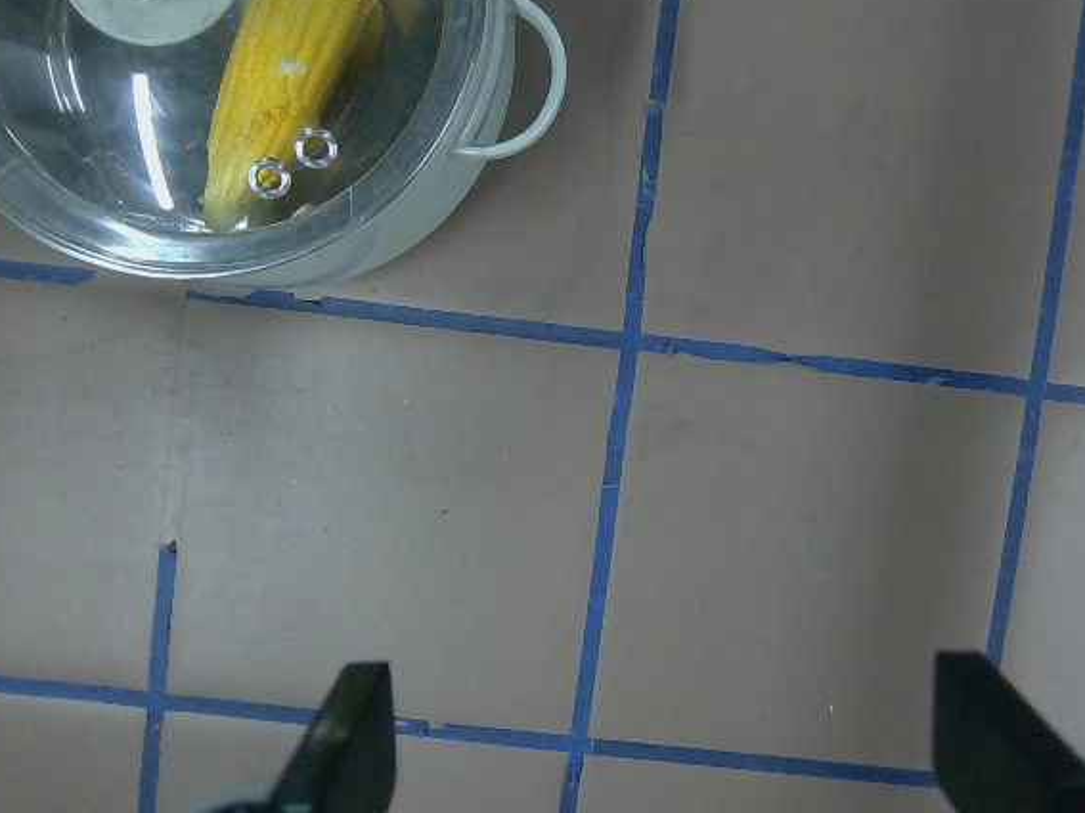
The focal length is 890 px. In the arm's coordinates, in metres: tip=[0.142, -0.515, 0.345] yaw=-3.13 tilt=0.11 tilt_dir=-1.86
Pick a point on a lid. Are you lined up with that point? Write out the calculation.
Lid: pixel (87, 157)
Going straight down, the gripper lands at: (596, 450)
Gap right in the picture ≈ -0.228 m
Gap up in the picture ≈ 0.150 m
Picture right, in the arm's axes = (cos(yaw), sin(yaw)) = (cos(-3.13), sin(-3.13)) = (-1.000, -0.012)
Picture up, in the arm's axes = (-sin(yaw), cos(yaw)) = (0.012, -1.000)
Move = gap right * picture right + gap up * picture up = -0.228 * (-1.000, -0.012) + 0.150 * (0.012, -1.000) = (0.230, -0.147) m
Target = tip + move = (0.142, -0.515) + (0.230, -0.147) = (0.372, -0.662) m
Distance to move = sqrt(0.230^2 + (-0.147)^2) = 0.273 m
Lined up (within 0.02 m)? 0.273 >= 0.02, so no
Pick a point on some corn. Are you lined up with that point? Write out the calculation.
Corn: pixel (312, 0)
Going straight down, the gripper lands at: (596, 450)
Gap right in the picture ≈ -0.124 m
Gap up in the picture ≈ 0.214 m
Picture right, in the arm's axes = (cos(yaw), sin(yaw)) = (cos(-3.13), sin(-3.13)) = (-1.000, -0.012)
Picture up, in the arm's axes = (-sin(yaw), cos(yaw)) = (0.012, -1.000)
Move = gap right * picture right + gap up * picture up = -0.124 * (-1.000, -0.012) + 0.214 * (0.012, -1.000) = (0.127, -0.213) m
Target = tip + move = (0.142, -0.515) + (0.127, -0.213) = (0.269, -0.728) m
Distance to move = sqrt(0.127^2 + (-0.213)^2) = 0.248 m
Lined up (within 0.02 m)? 0.248 >= 0.02, so no
